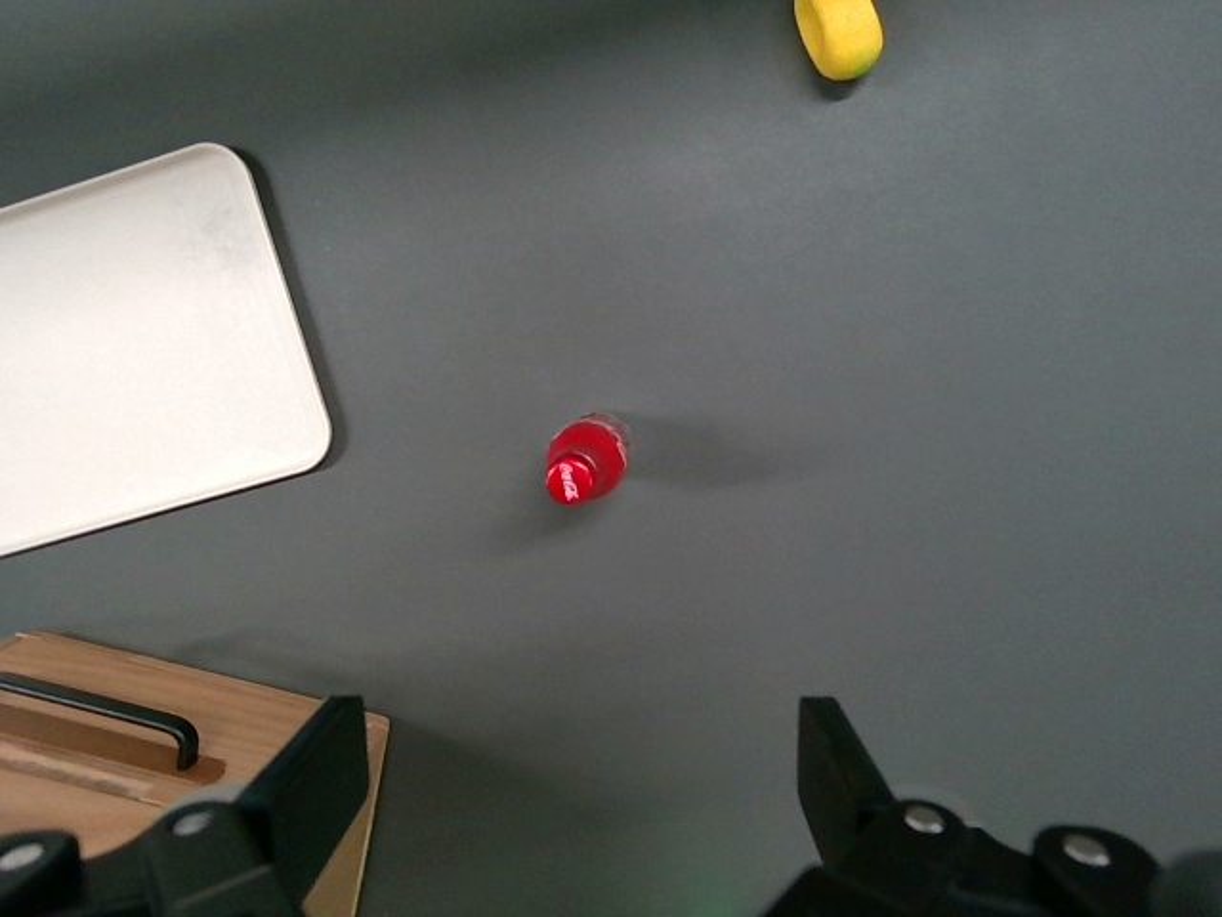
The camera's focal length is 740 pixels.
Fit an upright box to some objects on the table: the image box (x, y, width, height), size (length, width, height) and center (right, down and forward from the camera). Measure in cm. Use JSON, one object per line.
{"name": "red bottle", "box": [544, 413, 86, 91], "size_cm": [4.3, 4.1, 18.7], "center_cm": [-1.1, -0.7, 50.4]}

